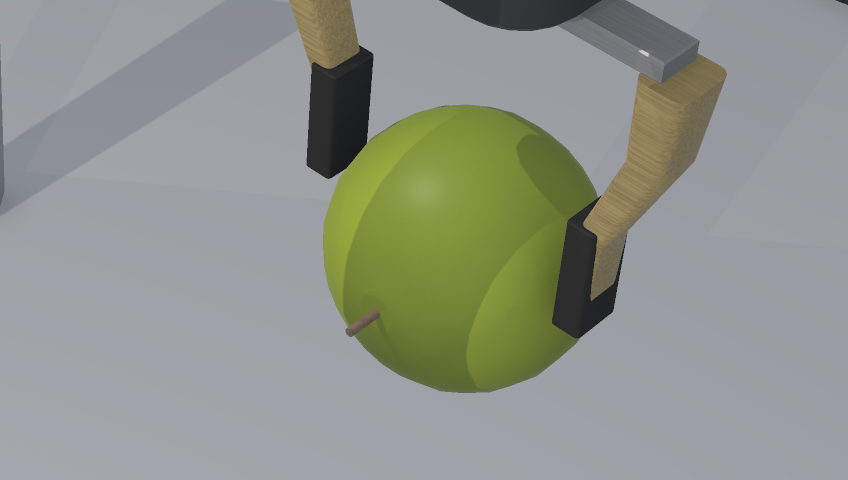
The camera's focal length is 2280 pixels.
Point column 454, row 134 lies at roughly 1.9 feet from the camera.
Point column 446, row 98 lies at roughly 7.8 feet from the camera.
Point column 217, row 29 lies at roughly 8.0 feet from the camera.
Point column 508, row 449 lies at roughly 6.6 feet from the camera.
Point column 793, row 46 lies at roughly 8.3 feet from the camera.
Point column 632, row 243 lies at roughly 7.3 feet from the camera.
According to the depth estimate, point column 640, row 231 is 7.4 feet from the camera.
